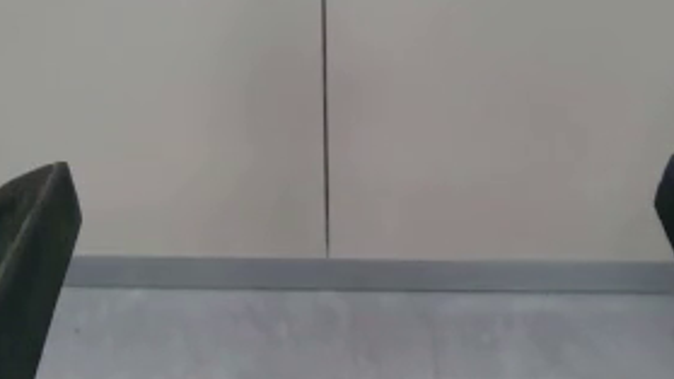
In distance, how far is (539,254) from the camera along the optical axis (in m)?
0.91

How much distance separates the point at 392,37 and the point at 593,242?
1.182 feet

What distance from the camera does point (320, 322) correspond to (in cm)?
97.6

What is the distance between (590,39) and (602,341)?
414 mm

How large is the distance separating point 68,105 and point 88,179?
10.0 cm

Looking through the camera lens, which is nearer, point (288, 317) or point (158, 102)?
point (158, 102)

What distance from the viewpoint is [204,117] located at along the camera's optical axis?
77.4cm

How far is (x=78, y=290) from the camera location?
1.00 meters

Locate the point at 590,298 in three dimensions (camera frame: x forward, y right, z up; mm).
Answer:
(1002, 324, -139)

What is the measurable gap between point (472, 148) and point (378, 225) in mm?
145

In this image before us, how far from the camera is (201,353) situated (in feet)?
3.09

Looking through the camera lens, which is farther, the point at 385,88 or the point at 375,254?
the point at 375,254

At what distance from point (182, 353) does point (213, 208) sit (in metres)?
0.20

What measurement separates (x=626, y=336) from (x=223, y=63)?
0.59 meters

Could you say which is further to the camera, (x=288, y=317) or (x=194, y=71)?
(x=288, y=317)

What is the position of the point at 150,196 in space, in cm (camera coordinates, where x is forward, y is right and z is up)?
(84.6, -20.0, -0.8)

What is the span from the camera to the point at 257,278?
1.00 metres

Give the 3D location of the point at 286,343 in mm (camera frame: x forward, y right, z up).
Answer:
(952, -61, -188)

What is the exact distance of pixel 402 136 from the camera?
2.596 feet

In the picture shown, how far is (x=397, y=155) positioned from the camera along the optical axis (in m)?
0.81

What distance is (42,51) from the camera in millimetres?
720
